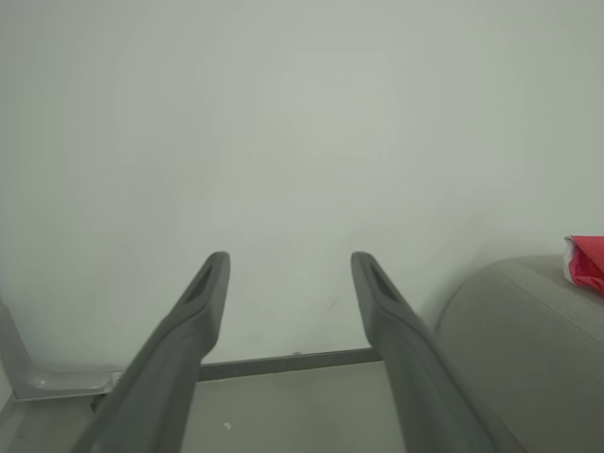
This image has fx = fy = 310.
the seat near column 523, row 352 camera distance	51.8 centimetres.
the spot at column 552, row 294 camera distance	51.8 centimetres.
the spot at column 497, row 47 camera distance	49.5 centimetres.
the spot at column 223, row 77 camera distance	42.6 centimetres.
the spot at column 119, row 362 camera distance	59.9 centimetres.
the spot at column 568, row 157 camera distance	62.9 centimetres.
